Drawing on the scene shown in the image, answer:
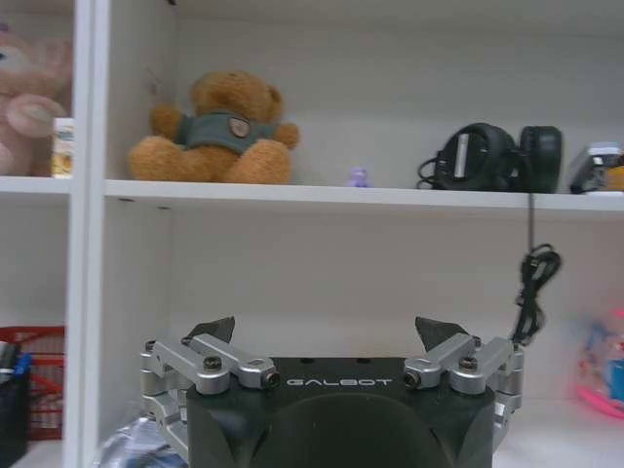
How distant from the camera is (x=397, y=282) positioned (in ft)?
2.272

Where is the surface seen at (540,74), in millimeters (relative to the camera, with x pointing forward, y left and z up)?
(696, -431, 300)

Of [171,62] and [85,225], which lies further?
[171,62]

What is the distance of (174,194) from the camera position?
44.1 cm

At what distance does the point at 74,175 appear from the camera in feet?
1.440

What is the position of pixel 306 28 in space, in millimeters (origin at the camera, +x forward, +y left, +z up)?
(684, 0, 376)

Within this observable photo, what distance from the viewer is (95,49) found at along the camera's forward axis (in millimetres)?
440

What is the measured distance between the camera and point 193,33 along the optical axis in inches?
26.69

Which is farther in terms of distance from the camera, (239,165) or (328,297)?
(328,297)

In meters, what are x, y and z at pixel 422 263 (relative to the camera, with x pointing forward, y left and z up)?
(0.693, -0.210, -0.049)

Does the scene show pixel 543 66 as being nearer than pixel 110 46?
No

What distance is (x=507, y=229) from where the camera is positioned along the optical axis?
69.7 centimetres

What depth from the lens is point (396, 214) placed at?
2.070 feet

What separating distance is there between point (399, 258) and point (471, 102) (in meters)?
0.315

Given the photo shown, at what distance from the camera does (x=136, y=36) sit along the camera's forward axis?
0.514 m

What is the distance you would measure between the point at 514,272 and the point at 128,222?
653mm

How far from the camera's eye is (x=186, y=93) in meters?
0.678

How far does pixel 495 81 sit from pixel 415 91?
15.0 cm

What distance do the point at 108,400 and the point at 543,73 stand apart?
0.876 metres

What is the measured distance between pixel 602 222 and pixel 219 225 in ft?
2.303

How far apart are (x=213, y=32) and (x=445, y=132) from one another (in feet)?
1.493
